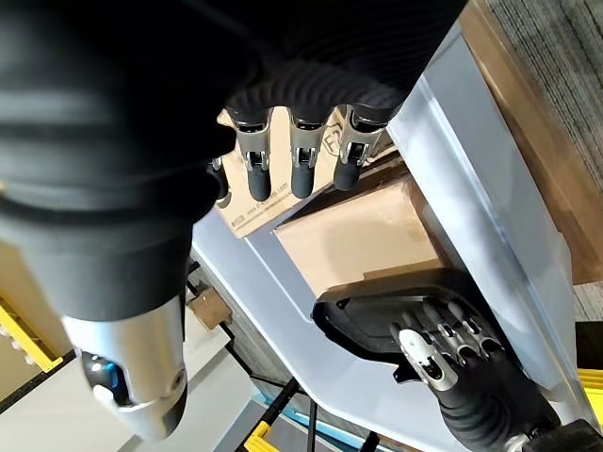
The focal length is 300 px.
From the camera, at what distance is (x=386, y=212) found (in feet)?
0.95

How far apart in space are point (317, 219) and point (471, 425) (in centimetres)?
23.8

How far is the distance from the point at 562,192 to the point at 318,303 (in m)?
0.36

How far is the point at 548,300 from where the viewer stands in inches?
11.79

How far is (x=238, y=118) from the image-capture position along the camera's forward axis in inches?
4.82

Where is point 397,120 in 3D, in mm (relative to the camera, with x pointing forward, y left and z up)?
(168, -62, 68)

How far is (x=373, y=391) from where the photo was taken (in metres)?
0.47

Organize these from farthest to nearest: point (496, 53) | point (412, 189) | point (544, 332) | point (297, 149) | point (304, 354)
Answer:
point (304, 354) > point (496, 53) > point (412, 189) > point (544, 332) > point (297, 149)

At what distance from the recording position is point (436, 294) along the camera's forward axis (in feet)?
0.88

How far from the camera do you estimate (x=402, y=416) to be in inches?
16.06

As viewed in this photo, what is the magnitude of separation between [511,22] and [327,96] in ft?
1.84

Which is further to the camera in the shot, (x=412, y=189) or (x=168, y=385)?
(x=412, y=189)

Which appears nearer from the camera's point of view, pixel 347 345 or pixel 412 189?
pixel 412 189

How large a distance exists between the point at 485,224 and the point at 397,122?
8.1 centimetres

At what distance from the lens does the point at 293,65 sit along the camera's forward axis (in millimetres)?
67

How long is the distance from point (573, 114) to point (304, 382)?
61.7cm

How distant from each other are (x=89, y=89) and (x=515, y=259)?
0.23m

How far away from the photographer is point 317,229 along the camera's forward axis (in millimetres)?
374

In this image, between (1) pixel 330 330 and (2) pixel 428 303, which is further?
(1) pixel 330 330

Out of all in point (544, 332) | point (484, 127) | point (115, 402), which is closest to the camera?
point (115, 402)

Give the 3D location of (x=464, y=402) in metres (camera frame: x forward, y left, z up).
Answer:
(0.209, -0.124, -0.113)

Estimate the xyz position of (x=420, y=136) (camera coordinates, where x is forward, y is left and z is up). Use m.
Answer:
(0.168, -0.075, 0.059)

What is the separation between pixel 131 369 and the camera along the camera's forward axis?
0.236 feet
